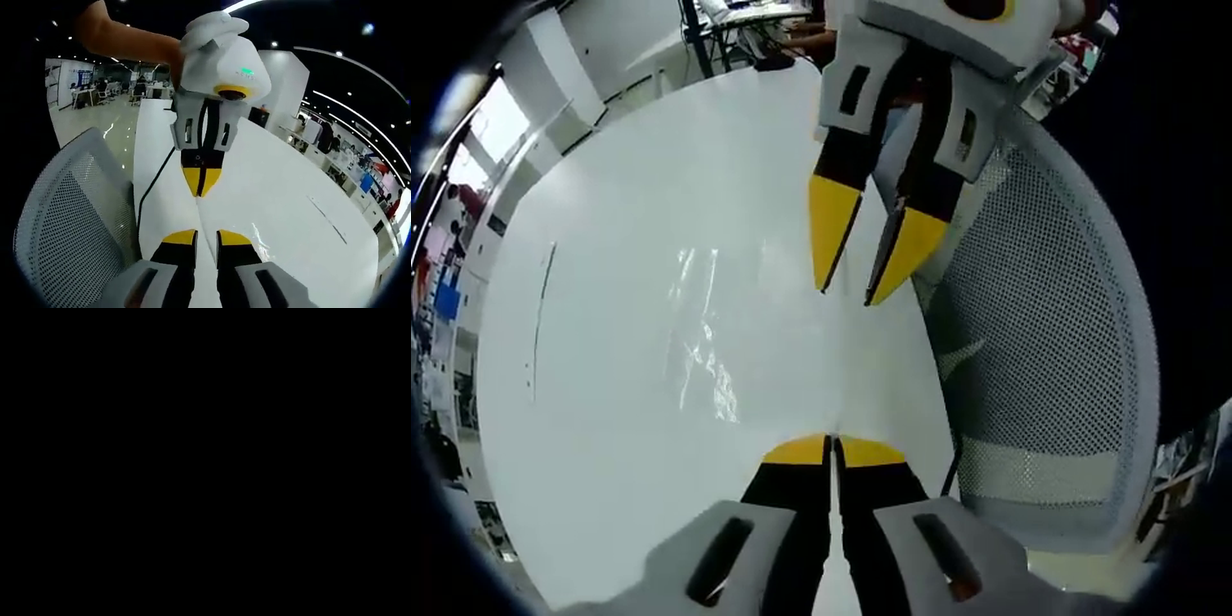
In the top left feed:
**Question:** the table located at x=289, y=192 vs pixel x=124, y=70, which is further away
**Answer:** Pixel x=124, y=70.

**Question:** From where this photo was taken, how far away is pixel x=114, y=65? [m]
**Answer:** 3.311 meters.

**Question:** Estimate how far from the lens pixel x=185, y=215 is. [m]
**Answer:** 0.263 meters.

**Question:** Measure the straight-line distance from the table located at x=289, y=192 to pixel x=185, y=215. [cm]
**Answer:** 38.7 centimeters.

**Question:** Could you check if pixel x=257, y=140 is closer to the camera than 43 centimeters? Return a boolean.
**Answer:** False

